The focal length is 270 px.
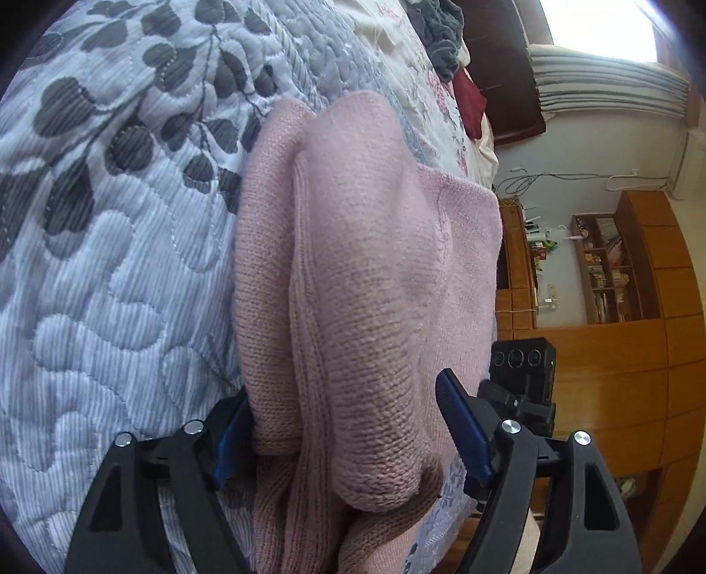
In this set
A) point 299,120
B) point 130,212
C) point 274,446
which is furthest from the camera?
point 299,120

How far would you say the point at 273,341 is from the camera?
90 millimetres

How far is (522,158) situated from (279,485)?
239.7 centimetres

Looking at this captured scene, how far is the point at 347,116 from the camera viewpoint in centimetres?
9.1

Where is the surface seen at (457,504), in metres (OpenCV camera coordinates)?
(0.235, 0.457, 0.448)

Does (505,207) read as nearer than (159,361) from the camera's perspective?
No

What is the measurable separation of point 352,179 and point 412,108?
35.2cm

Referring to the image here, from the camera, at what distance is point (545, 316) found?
2038 millimetres

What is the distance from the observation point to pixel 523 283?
1793 millimetres

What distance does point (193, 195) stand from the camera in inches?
3.25

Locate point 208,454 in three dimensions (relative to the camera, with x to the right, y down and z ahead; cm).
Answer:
(-4.3, 4.5, 6.2)

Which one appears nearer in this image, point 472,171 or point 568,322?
point 472,171

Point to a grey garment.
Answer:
[441,39]

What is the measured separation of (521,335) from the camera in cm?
167.6

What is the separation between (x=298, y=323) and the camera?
0.274 feet

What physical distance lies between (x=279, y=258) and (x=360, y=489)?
0.080m

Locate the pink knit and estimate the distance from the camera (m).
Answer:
(353, 287), 0.072 m

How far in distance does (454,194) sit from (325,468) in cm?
17.8

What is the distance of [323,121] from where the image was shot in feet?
0.307
